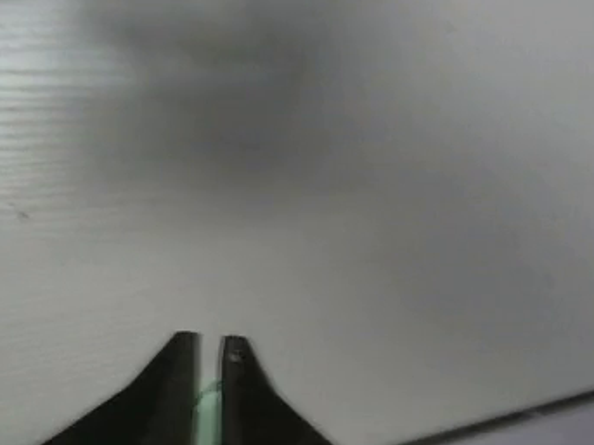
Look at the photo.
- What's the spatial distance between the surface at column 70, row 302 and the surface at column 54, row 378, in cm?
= 3.2
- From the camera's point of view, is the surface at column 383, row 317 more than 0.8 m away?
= No
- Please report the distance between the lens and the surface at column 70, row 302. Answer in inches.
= 10.9
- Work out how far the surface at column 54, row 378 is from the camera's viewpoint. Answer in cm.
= 27.1
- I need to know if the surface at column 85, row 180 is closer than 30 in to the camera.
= Yes
